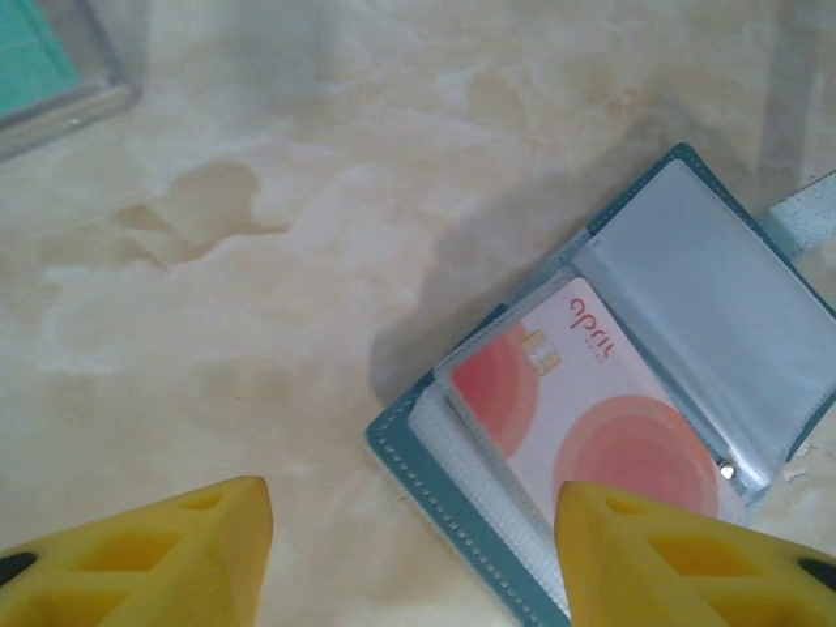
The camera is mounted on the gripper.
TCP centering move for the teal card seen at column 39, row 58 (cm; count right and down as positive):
(-9.3, -7.4)
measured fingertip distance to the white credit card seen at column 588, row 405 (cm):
7.5
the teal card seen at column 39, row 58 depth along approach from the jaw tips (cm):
7.2
